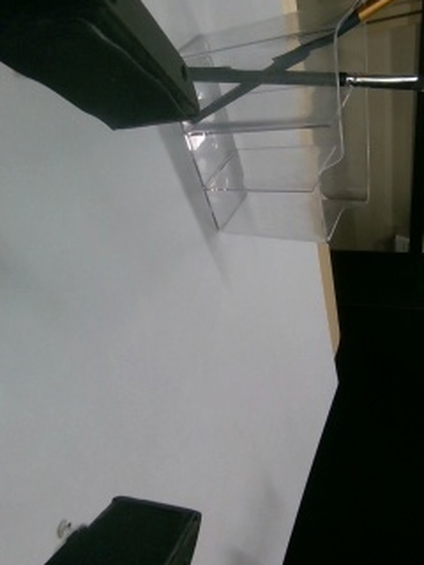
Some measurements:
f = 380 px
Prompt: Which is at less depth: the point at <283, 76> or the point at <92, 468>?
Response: The point at <283, 76>

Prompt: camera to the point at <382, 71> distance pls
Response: 130.7 cm

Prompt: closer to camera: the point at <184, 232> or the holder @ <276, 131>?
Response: The holder @ <276, 131>

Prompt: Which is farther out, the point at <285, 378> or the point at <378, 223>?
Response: The point at <378, 223>

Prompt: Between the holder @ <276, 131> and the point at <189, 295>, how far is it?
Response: 12.9 cm

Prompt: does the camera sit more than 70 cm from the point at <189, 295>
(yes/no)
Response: No

